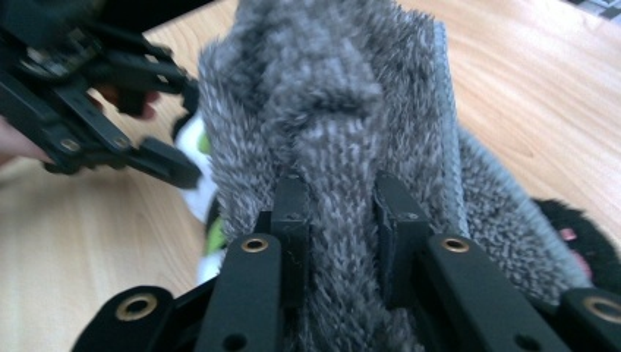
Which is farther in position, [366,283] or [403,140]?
[403,140]

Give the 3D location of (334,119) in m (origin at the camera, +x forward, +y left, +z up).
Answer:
(0.090, -0.007, 0.016)

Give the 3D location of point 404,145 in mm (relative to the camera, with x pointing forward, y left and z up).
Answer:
(114, -34, 11)

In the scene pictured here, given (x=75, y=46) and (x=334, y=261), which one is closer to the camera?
(x=334, y=261)

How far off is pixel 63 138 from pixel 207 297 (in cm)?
14.4

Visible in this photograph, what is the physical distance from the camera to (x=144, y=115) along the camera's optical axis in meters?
0.238

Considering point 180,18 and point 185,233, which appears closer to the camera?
point 185,233

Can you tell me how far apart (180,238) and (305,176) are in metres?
0.189

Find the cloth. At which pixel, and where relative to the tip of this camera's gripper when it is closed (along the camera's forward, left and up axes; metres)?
[330, 88], offset (-0.024, 0.003, 0.031)

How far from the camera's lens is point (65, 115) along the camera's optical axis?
0.170 m

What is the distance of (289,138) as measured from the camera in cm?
9.6

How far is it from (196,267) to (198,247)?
0.052ft

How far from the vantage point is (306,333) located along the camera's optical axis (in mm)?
82

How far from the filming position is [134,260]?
24.1cm

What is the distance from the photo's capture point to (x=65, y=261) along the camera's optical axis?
9.79 inches

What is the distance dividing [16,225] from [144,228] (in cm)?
12.3

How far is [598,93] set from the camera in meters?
0.267

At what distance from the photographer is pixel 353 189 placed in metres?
0.088
